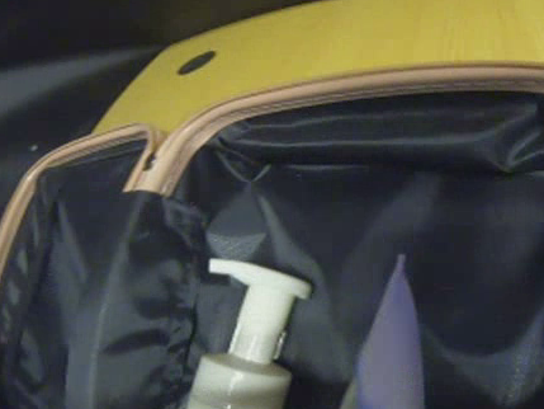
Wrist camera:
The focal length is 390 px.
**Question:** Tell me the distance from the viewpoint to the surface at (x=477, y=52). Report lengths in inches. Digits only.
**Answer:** 9.7

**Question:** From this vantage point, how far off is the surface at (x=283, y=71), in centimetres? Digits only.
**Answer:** 37.5

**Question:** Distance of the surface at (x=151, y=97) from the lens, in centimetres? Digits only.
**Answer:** 54.2

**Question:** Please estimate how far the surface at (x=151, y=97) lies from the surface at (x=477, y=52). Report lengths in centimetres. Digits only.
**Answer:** 45.1

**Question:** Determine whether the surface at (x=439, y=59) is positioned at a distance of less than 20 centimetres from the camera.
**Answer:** no

